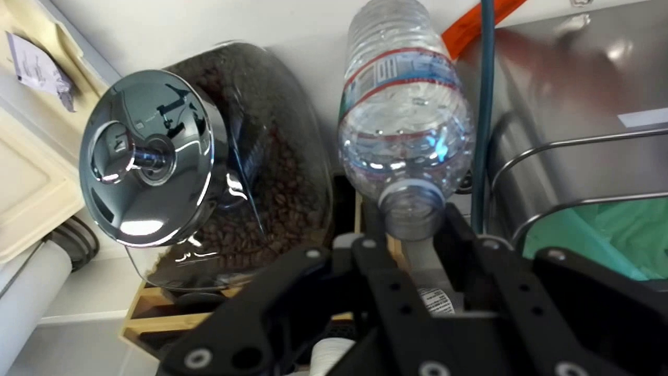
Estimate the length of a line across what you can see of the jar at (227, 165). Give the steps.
Real size ≈ 19.9 cm
Opposite edges: (90, 211), (319, 135)
Apparent size = √((319 - 90)² + (211 - 135)²) = 241 px
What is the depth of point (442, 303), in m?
0.391
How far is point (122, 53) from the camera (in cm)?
38.6
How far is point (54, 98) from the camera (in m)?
0.426
